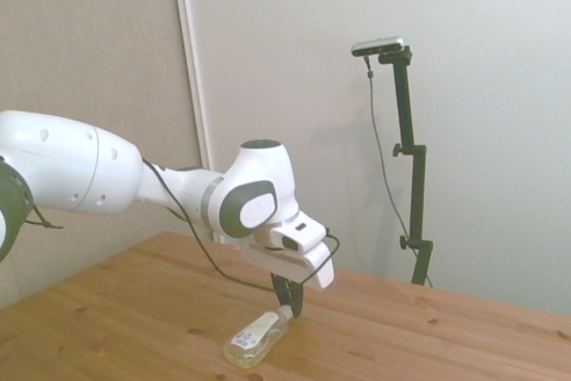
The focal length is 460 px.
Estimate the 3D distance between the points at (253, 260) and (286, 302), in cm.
9.8
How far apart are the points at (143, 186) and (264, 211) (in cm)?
18.6
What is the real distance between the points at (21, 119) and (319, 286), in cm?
51.2
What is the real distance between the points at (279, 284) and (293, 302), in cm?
4.1
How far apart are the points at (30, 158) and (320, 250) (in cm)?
46.6
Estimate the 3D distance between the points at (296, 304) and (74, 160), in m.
0.511
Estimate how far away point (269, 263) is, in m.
0.833
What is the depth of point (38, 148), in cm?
47.9
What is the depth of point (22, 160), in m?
0.470
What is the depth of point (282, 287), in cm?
84.6
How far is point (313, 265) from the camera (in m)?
0.735
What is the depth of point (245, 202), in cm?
67.2
